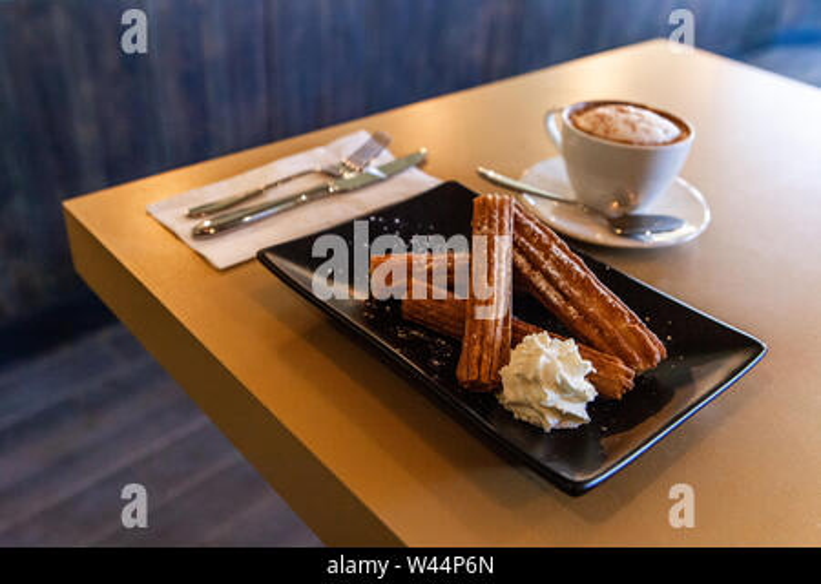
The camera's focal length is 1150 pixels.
<question>What's the depth to the knife?
[A] 463 millimeters [B] 818 millimeters [C] 1446 millimeters [D] 2557 millimeters</question>
<answer>[B] 818 millimeters</answer>
<question>The black rectangular plate — depth?
[A] 630 millimeters [B] 216 millimeters [C] 369 millimeters [D] 1076 millimeters</question>
<answer>[A] 630 millimeters</answer>
<question>If you measured straight from the white saucer at x=599, y=225 to the black rectangular plate at x=480, y=413 with a ruler, what would you get?
[A] 392 millimeters [B] 649 millimeters [C] 236 millimeters</question>
<answer>[C] 236 millimeters</answer>
<question>I need to know if the white paper napkin is closer than 1300 millimeters to the camera.
[A] No [B] Yes</question>
<answer>[B] Yes</answer>
<question>what is distance of the fork to the camera
[A] 455 millimeters [B] 859 millimeters</question>
<answer>[B] 859 millimeters</answer>
<question>What's the distance from my viewpoint to the metal spoon?
[A] 106 millimeters [B] 810 millimeters [C] 208 millimeters [D] 411 millimeters</question>
<answer>[B] 810 millimeters</answer>
<question>Given the white saucer and the point at x=327, y=298, return the one farther from the camera.
[A] the point at x=327, y=298 [B] the white saucer</question>
<answer>[B] the white saucer</answer>
